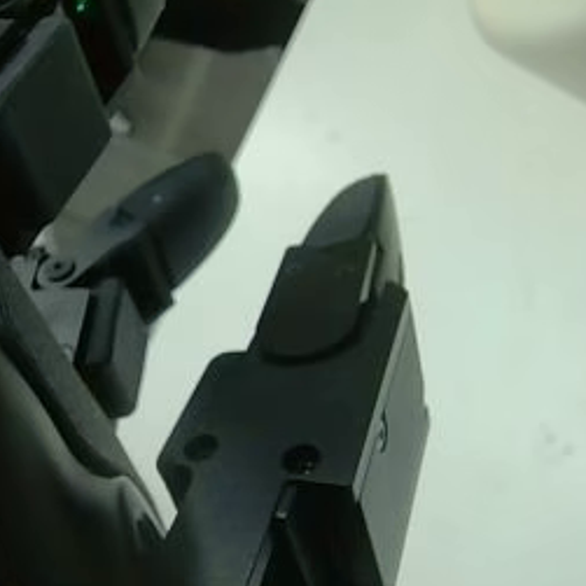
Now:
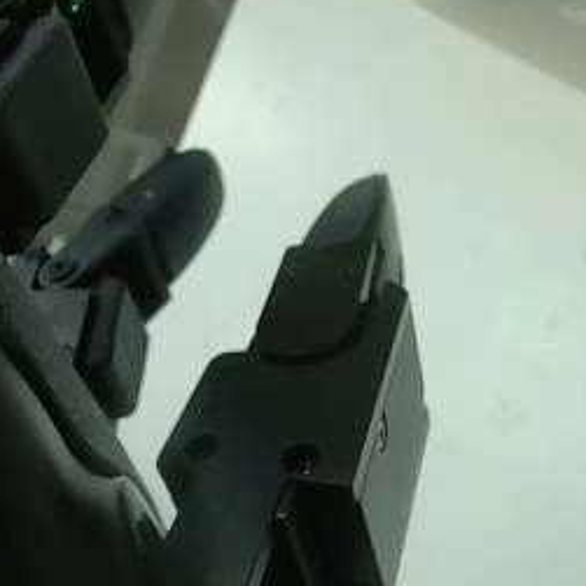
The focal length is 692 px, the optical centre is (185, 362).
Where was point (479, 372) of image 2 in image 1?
[524, 404]
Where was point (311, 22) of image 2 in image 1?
[368, 61]
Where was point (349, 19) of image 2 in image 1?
[405, 60]
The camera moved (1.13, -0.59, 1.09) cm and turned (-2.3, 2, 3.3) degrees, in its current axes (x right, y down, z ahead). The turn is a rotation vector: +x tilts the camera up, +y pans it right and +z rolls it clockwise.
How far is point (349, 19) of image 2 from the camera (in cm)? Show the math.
In image 1: (405, 60)
Lens distortion: small
Corrected for the turn = (405, 60) rotated by (2.3, -2, -3.3) degrees = (364, 18)
Parallax in x = 364 - 349 = 15 px
Pixels from centre = 364 - 185 = 179 px
Depth = (focal length · move right - pixels from centre · move ahead) / parallax = (692 · 1.13 - 179 · 1.09) / 15 = (781.96 - 195.11) / 15 = 586.85 / 15 = 39.1 cm
